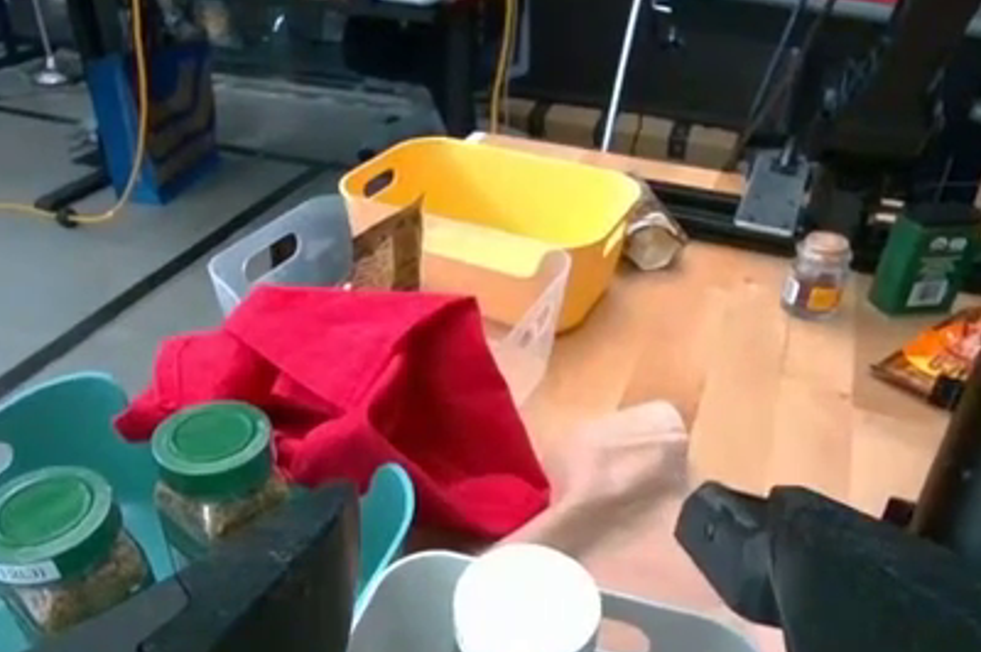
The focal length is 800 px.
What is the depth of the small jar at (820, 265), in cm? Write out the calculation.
Physical span ≈ 6.9 cm
Edge pixels: (804, 318), (831, 232)
Span in pixels = √((831 - 804)² + (318 - 232)²) = 90 px
Depth = focal length × physical span / span in pixels = 800 × 6.9 / 90 = 61.3 cm
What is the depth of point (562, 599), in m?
0.247
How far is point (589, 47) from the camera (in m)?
3.227
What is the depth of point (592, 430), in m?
0.444
